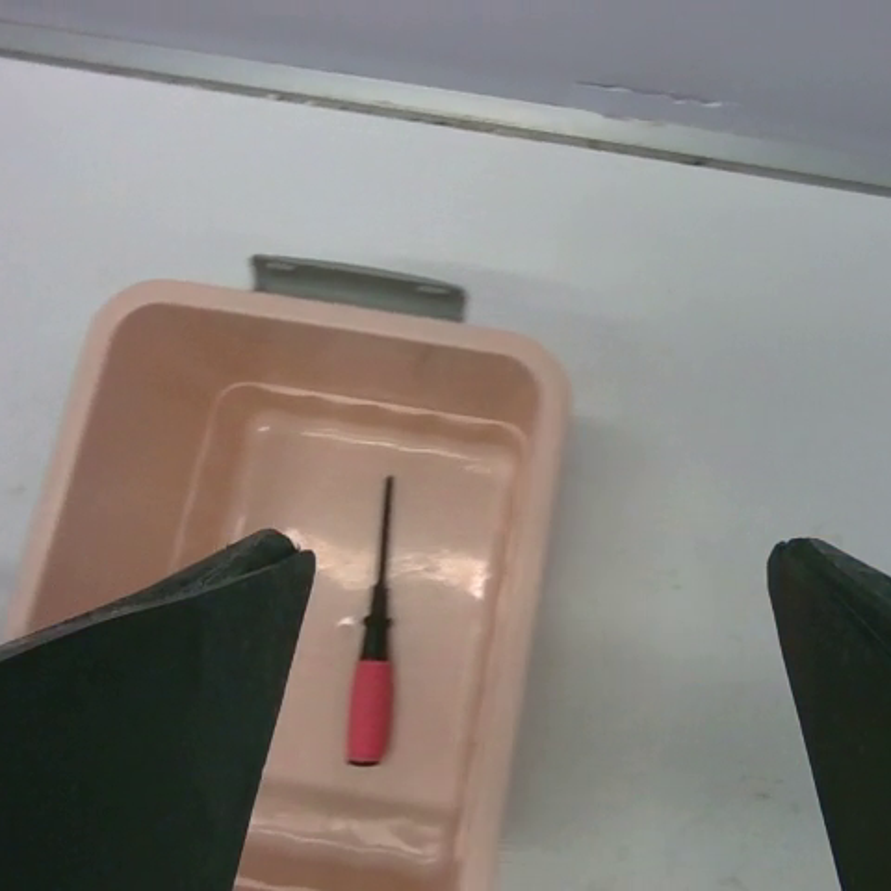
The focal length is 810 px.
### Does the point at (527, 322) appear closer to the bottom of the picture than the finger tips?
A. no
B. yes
A

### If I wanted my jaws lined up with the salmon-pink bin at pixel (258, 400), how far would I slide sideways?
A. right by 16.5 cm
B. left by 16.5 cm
B

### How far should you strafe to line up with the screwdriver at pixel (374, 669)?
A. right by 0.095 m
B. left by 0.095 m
B

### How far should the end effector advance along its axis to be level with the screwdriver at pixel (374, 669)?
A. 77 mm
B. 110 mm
B

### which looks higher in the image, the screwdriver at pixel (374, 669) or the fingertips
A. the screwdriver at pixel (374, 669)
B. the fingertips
B

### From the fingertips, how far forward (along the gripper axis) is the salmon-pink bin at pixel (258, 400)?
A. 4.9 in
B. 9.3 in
B

